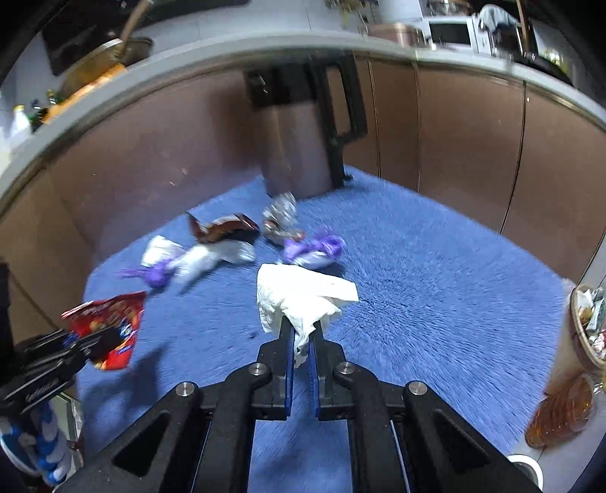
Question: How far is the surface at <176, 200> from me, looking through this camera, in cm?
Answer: It's about 42.7 cm away.

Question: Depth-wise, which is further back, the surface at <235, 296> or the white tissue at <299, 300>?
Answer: The surface at <235, 296> is the more distant one.

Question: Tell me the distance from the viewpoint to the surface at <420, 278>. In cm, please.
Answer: Roughly 22.0 cm from the viewpoint.

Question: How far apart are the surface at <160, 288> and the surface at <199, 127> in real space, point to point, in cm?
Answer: That's roughly 31.9 cm.

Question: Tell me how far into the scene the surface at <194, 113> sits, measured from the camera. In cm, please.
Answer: Looks like 35.3 cm.

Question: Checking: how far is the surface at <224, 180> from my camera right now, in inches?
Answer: Approximately 18.5 in.

